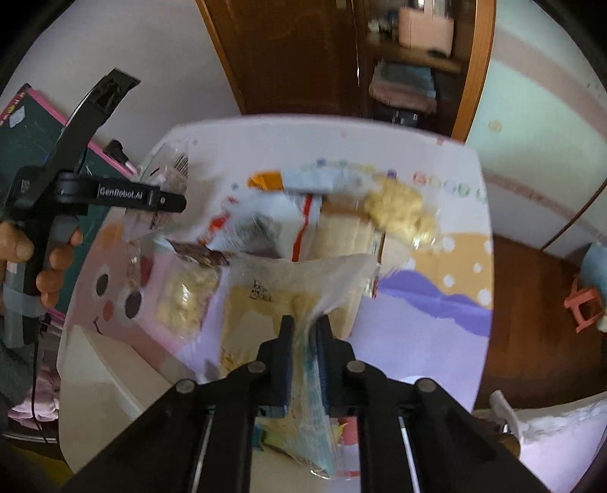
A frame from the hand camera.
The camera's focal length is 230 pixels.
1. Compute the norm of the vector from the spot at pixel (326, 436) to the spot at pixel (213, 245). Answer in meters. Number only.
0.175
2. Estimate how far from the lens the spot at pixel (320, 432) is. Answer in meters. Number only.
0.108
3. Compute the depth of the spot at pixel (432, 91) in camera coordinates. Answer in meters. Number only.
0.644
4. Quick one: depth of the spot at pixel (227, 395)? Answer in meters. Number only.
0.062
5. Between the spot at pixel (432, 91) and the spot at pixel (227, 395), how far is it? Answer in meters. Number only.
1.081
